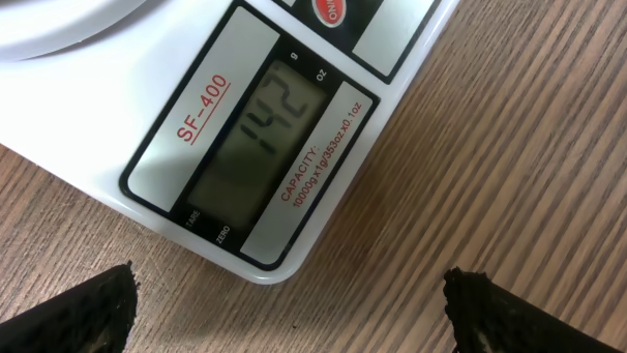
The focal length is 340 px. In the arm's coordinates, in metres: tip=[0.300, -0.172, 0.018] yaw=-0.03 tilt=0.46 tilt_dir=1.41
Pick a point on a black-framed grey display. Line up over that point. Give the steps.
Black-framed grey display: pixel (259, 136)
Going straight down, the gripper lands at: (294, 271)
Gap right in the picture ≈ -0.012 m
Gap up in the picture ≈ 0.044 m
Picture right, in the arm's axes = (cos(yaw), sin(yaw)) = (cos(-0.03), sin(-0.03)) = (1.000, -0.030)
Picture up, in the arm's axes = (-sin(yaw), cos(yaw)) = (0.030, 1.000)
Move = gap right × picture right + gap up × picture up = -0.012 × (1.000, -0.030) + 0.044 × (0.030, 1.000) = (-0.011, 0.044) m
Goal = tip + move = (0.300, -0.172) + (-0.011, 0.044) = (0.289, -0.128) m
Distance to move = √((-0.011)² + 0.044²) = 0.045 m
Lined up before the move (within 0.02 m)? 0.045 ≥ 0.02, so no
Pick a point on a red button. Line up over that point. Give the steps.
Red button: pixel (330, 0)
Going straight down, the gripper lands at: (294, 271)
Gap right in the picture ≈ 0.010 m
Gap up in the picture ≈ 0.086 m
Picture right, in the arm's axes = (cos(yaw), sin(yaw)) = (cos(-0.03), sin(-0.03)) = (1.000, -0.030)
Picture up, in the arm's axes = (-sin(yaw), cos(yaw)) = (0.030, 1.000)
Move = gap right × picture right + gap up × picture up = 0.010 × (1.000, -0.030) + 0.086 × (0.030, 1.000) = (0.013, 0.086) m
Goal = tip + move = (0.300, -0.172) + (0.013, 0.086) = (0.313, -0.086) m
Distance to move = √(0.013² + 0.086²) = 0.087 m
Lined up before the move (within 0.02 m)? 0.087 ≥ 0.02, so no
